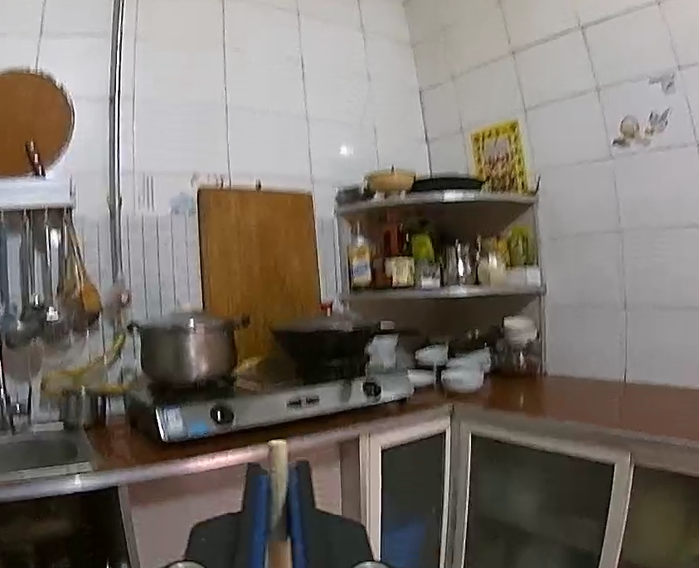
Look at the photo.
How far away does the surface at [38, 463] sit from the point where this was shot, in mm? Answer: 866
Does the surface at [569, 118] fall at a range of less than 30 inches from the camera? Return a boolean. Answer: False
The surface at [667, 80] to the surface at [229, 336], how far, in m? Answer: 1.580
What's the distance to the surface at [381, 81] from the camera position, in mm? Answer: 2138
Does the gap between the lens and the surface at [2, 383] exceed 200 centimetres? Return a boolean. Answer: False
